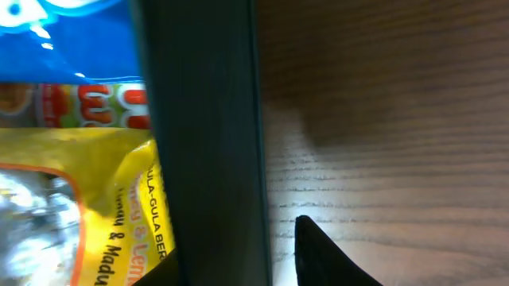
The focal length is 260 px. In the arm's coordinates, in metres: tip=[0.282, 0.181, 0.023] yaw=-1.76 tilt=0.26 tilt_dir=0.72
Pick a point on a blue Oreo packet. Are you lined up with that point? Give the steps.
Blue Oreo packet: pixel (67, 36)
Going straight down, the gripper lands at: (251, 236)
Gap right in the picture ≈ -0.062 m
Gap up in the picture ≈ 0.070 m
Picture right, in the arm's axes = (cos(yaw), sin(yaw)) = (cos(-1.76), sin(-1.76)) = (-0.188, -0.982)
Picture up, in the arm's axes = (-sin(yaw), cos(yaw)) = (0.982, -0.188)
Move = gap right × picture right + gap up × picture up = -0.062 × (-0.188, -0.982) + 0.070 × (0.982, -0.188) = (0.080, 0.048) m
New position = tip + move = (0.282, 0.181) + (0.080, 0.048) = (0.362, 0.229) m
Distance to move = √(0.080² + 0.048²) = 0.093 m
Lined up (within 0.02 m)? 0.093 ≥ 0.02, so no
